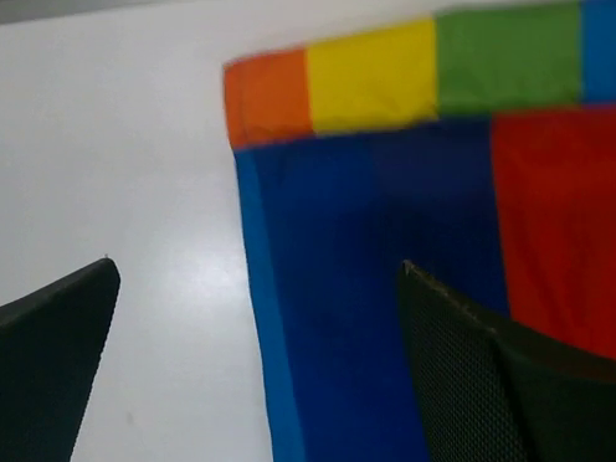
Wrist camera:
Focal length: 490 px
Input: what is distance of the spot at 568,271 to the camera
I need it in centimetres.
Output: about 27.4 centimetres
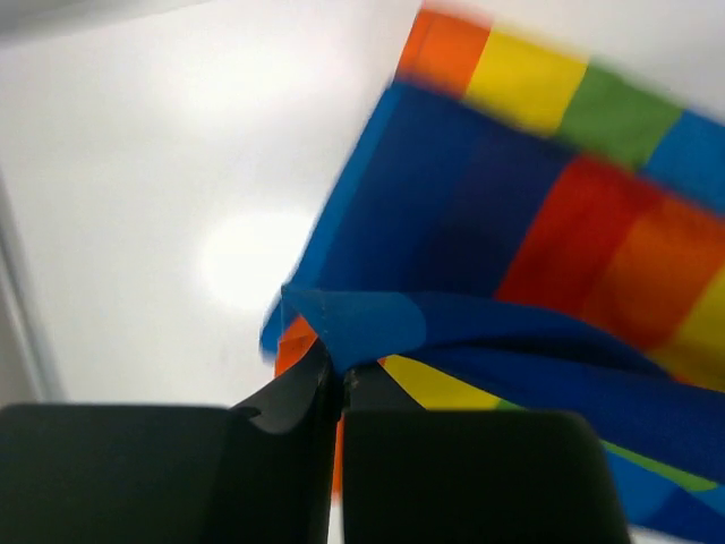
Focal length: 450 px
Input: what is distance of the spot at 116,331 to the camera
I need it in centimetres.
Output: about 39.0 centimetres
